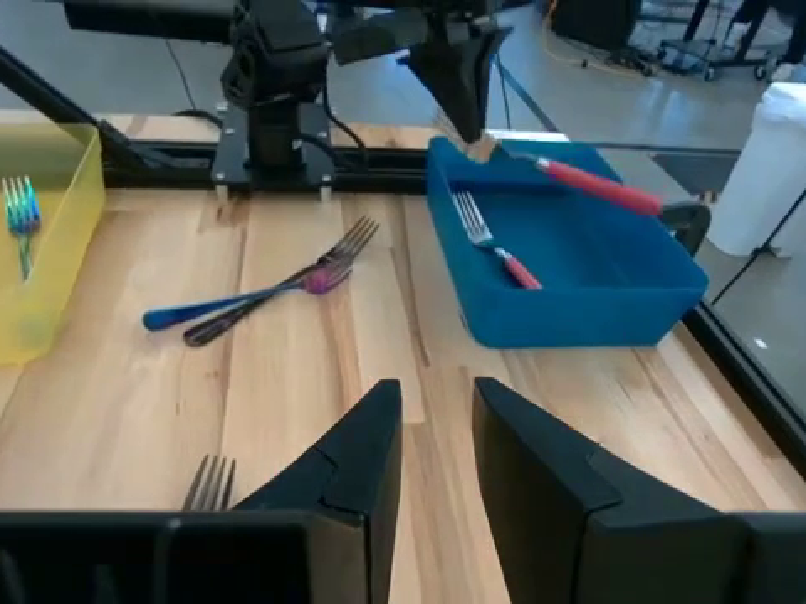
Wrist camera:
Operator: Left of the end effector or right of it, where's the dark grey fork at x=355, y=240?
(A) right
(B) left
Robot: (B) left
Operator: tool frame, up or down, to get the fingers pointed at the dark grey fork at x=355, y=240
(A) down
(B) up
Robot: (A) down
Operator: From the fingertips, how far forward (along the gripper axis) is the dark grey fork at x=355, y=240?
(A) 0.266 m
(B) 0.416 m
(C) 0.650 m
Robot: (B) 0.416 m
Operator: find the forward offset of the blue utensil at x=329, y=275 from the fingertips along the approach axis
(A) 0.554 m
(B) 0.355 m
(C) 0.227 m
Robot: (B) 0.355 m
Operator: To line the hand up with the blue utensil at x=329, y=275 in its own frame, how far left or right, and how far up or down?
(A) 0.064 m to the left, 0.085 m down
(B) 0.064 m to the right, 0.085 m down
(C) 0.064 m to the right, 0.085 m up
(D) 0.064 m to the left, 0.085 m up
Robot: (A) 0.064 m to the left, 0.085 m down
